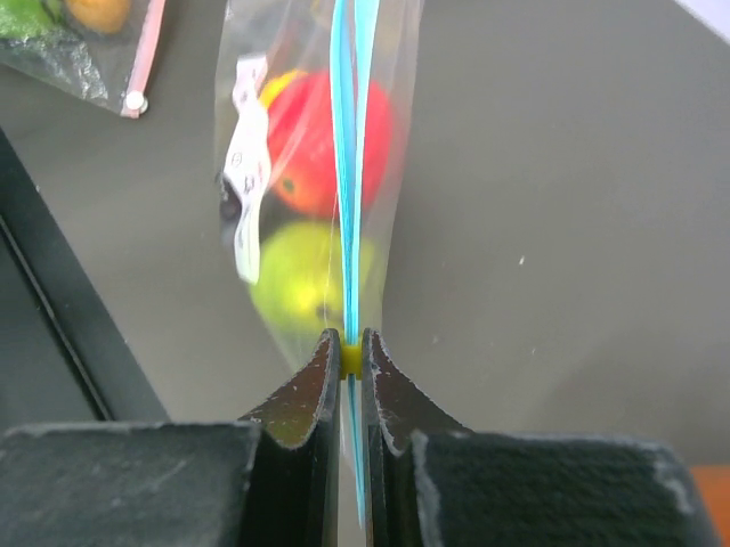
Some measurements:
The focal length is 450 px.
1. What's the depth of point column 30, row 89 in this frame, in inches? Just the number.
16.0
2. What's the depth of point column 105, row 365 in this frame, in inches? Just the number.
13.1
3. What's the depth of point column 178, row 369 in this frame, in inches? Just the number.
13.1
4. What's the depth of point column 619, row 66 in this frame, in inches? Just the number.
19.0
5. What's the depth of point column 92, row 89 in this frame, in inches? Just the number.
15.2
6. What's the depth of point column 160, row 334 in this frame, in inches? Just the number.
13.4
